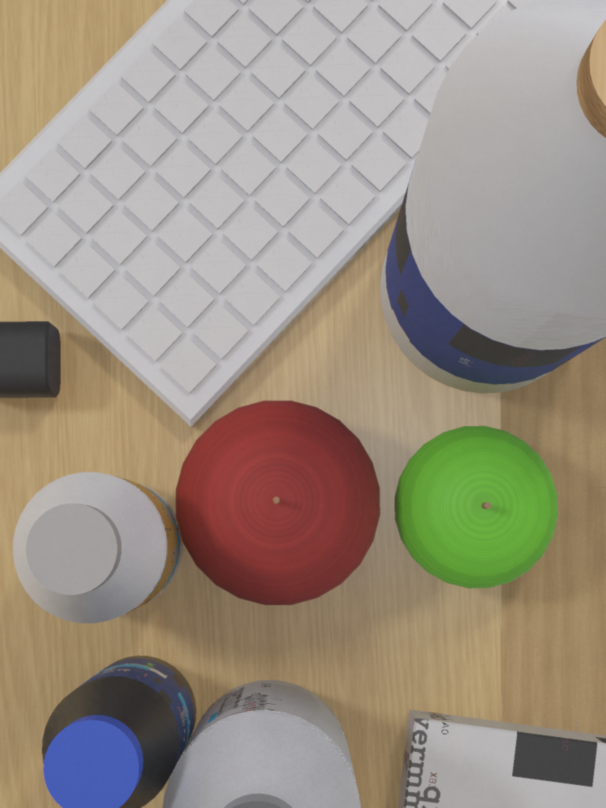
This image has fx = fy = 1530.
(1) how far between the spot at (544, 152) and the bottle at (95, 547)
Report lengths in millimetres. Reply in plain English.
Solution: Taking depth into account, the spot at (544, 152) and the bottle at (95, 547) are 214 mm apart.
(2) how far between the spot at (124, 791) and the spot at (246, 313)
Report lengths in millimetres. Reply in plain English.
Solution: Taking depth into account, the spot at (124, 791) and the spot at (246, 313) are 216 mm apart.
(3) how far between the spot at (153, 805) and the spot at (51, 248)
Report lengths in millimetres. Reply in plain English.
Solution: Taking depth into account, the spot at (153, 805) and the spot at (51, 248) are 231 mm apart.
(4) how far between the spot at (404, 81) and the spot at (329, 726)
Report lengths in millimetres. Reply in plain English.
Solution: Taking depth into account, the spot at (404, 81) and the spot at (329, 726) are 263 mm apart.
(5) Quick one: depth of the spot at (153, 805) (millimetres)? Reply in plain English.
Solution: The photo places the spot at (153, 805) at a depth of 623 mm.
